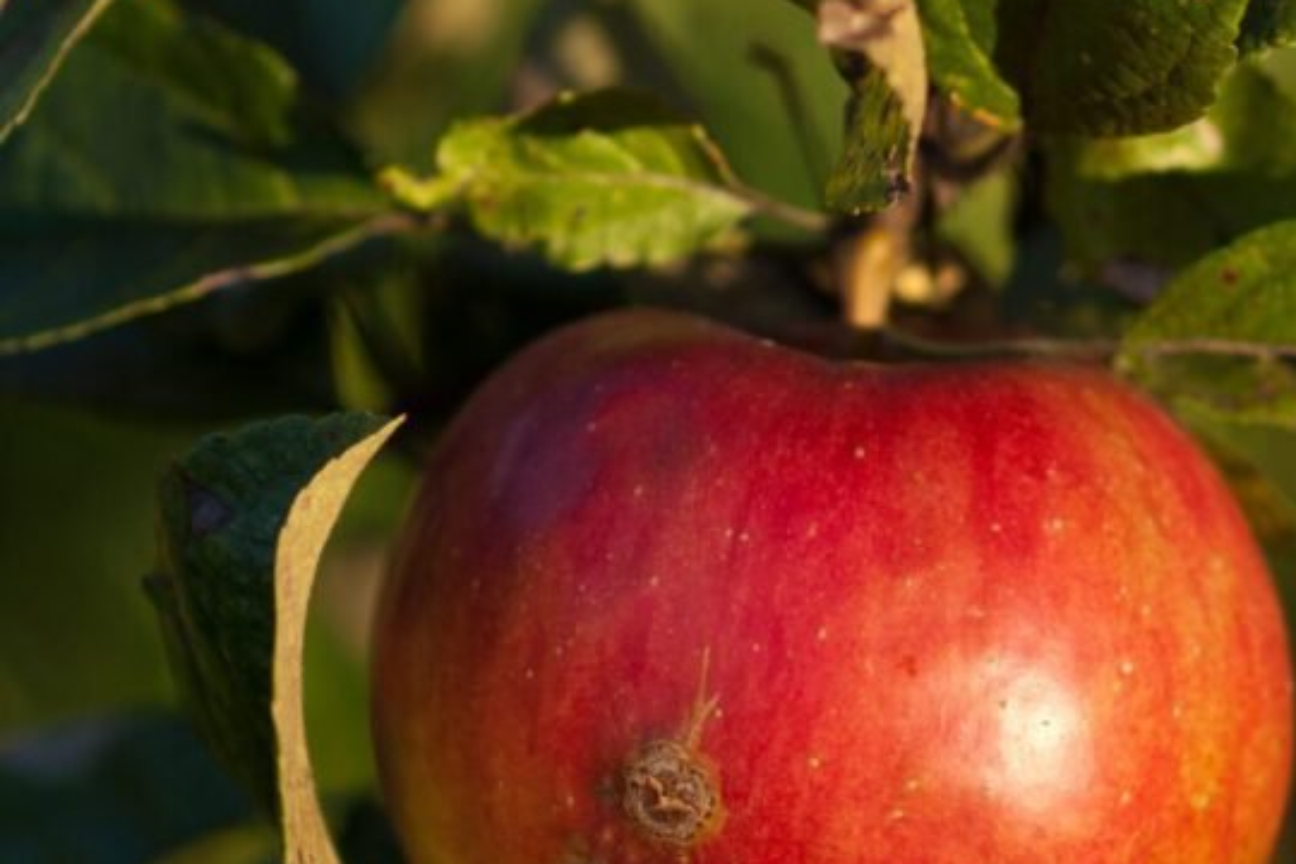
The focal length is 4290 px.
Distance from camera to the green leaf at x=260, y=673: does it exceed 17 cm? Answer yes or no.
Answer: Yes.
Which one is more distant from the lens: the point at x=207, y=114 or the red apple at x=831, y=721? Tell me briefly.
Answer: The point at x=207, y=114 is further.
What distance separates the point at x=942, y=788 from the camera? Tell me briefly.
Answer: Depth: 33.1 cm.
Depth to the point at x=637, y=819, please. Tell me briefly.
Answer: Somewhere near 33.1 cm.
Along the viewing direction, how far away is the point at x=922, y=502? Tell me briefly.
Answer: Close to 33.4 cm.
